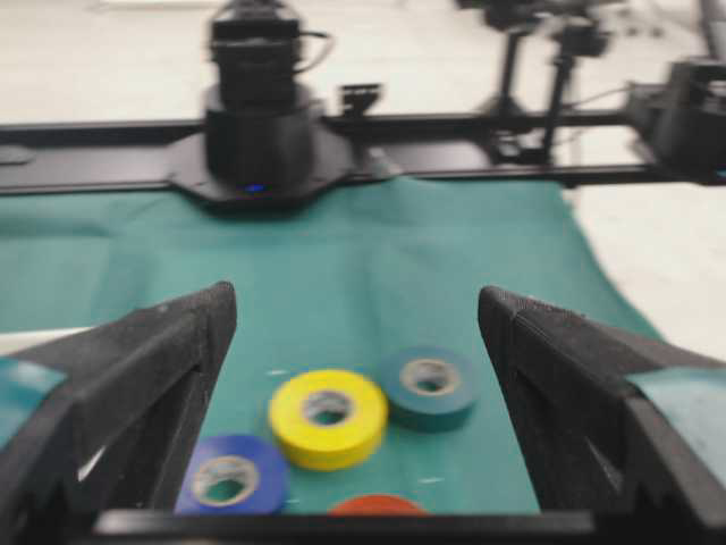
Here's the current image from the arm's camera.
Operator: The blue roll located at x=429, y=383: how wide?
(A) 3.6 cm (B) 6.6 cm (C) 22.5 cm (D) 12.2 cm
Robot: (B) 6.6 cm
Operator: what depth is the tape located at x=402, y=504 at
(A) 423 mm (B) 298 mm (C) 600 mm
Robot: (A) 423 mm
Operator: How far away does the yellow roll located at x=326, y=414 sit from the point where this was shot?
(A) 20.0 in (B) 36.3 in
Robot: (A) 20.0 in
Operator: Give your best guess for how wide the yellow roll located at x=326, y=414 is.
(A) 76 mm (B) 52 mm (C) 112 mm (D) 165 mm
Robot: (A) 76 mm
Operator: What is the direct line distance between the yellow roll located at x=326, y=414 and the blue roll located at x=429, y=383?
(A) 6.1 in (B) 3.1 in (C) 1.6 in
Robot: (B) 3.1 in
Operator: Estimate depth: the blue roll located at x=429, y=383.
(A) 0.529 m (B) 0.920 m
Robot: (A) 0.529 m
